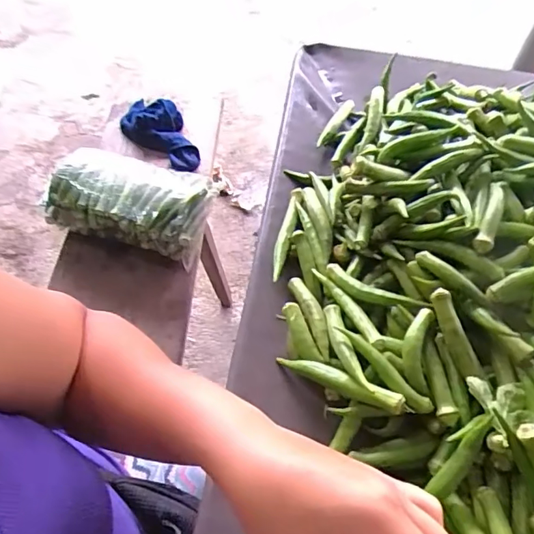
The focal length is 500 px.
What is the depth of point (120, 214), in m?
0.882
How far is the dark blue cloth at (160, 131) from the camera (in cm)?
108.3
